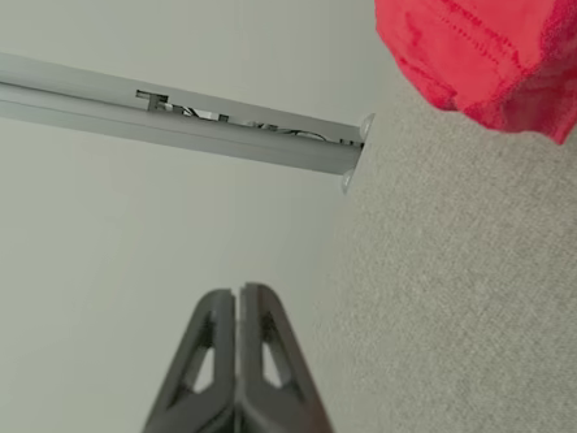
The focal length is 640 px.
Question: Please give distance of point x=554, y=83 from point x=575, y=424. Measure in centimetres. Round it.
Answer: Around 10 cm

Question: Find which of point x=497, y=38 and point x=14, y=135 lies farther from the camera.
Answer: Point x=14, y=135

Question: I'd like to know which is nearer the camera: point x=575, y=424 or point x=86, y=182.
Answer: Point x=575, y=424

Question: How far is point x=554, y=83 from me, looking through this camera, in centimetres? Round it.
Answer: Around 17 cm

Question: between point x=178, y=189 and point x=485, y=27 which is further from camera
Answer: Point x=178, y=189

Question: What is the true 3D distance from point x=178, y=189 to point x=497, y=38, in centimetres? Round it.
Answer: Around 60 cm

